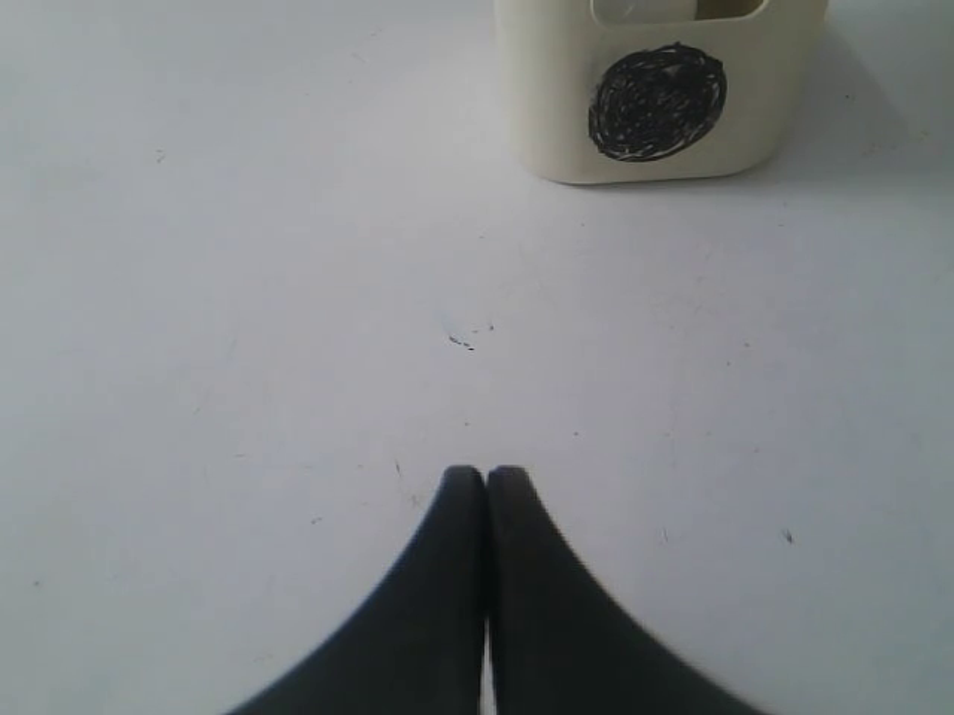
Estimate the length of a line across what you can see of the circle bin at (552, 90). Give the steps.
Actual size ≈ 14.3 cm
Edges: (507, 93), (798, 93)
Size in the image = 798 - 507 = 291 px
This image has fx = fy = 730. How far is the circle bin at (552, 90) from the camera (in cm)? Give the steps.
Distance = focal length · actual size / size in the image = 730 · 14.3 / 291 = 35.9 cm
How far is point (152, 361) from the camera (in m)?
0.322
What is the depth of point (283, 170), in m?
0.439
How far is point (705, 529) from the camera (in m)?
0.249
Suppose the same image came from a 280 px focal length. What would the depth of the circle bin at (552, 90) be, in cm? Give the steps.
Distance = focal length · actual size / size in the image = 280 · 14.3 / 291 = 13.8 cm
